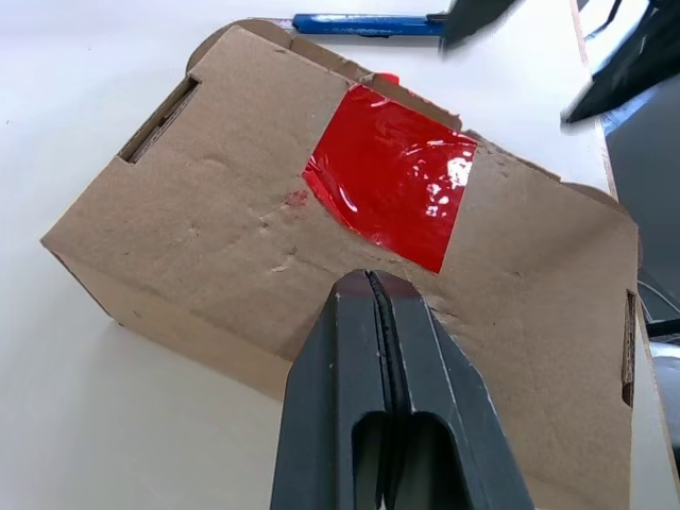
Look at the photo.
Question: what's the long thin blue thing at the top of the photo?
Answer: it looks like a blue pen or a slim cutter.

Question: Estimate the camera's range to the red tape at (393, 175). Use inches.
Answer: Roughly 4.8 inches

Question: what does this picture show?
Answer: a dark gripper is in front of a brown cardboard box with a shiny red patch on it, sitting on a white table.

Question: Tell me how wide the red tape at (393, 175) is. Use inches.
Answer: Roughly 1.8 inches

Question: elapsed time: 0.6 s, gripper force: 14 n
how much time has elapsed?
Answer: 0.6 s have elapsed.

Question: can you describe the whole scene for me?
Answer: a closed cardboard box lies on a white tabletop, with a piece of glossy red tape stuck on top. a dark gripper reaches in from the bottom, and a blue pen-like object lies behind the box. more dark, blurry pointed shapes show at the top right.

